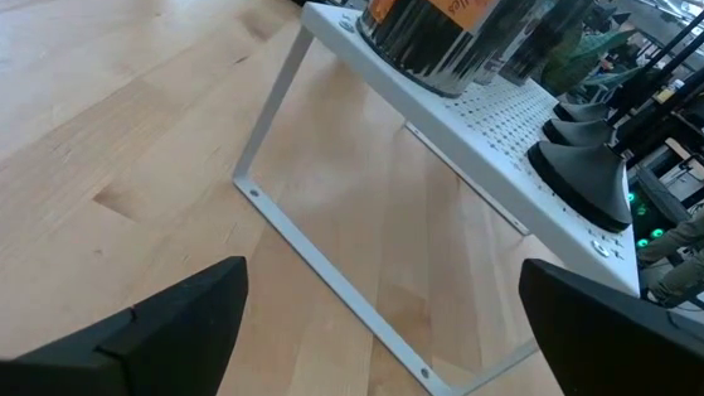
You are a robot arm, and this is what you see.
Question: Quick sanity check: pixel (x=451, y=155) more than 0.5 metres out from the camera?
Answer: No.

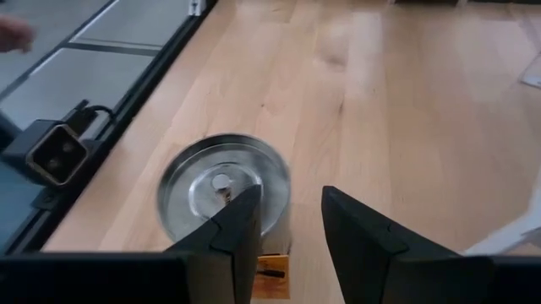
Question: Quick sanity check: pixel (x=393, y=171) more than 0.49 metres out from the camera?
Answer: No.

